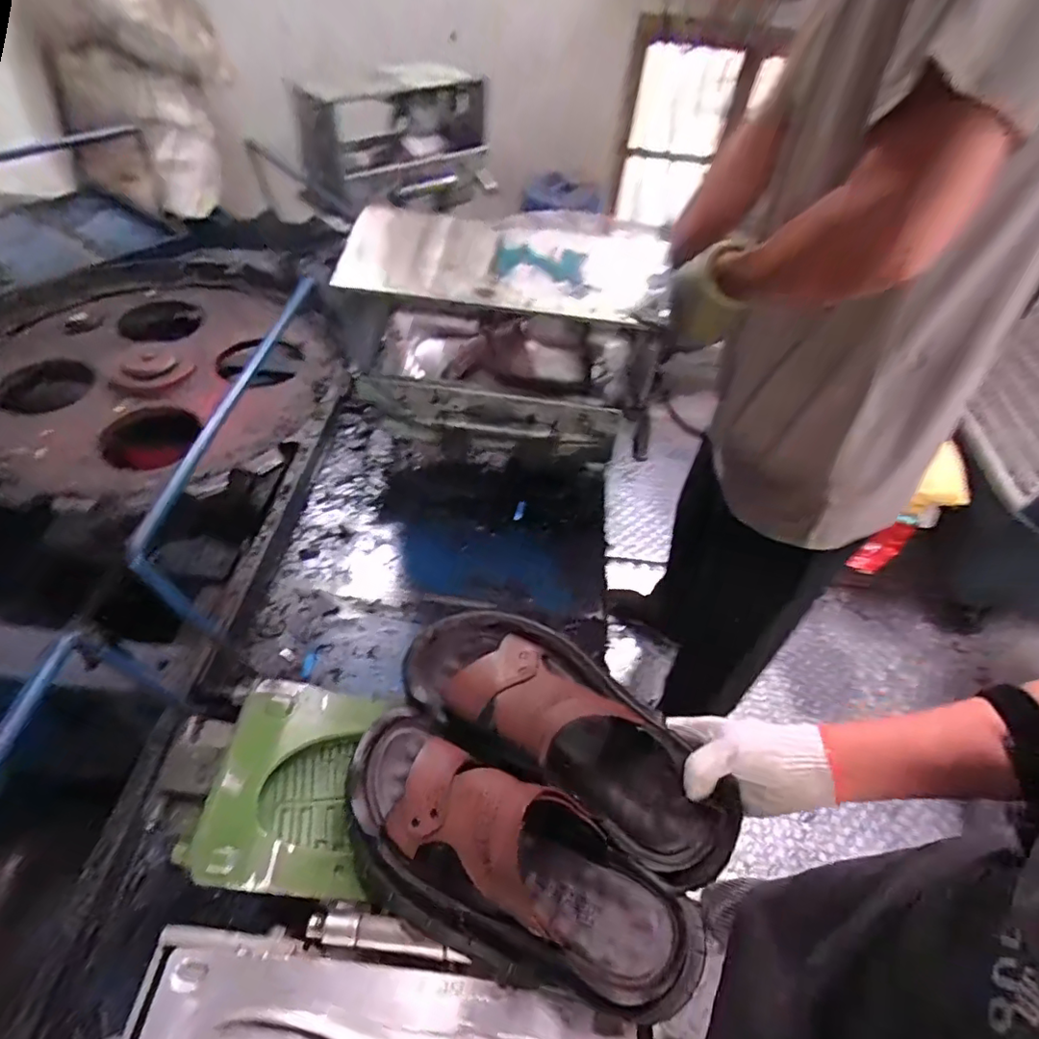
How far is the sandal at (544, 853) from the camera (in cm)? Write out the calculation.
Edge pixels: (346, 778), (701, 978)
Physical size ≈ 29.3 cm
Apparent size = √((701 − 346)² + (978 − 778)²) = 407 px
Focal length ≈ 560 px
Depth = focal length × physical size ÷ apparent size = 560 × 29.3 ÷ 407 = 40.3 cm
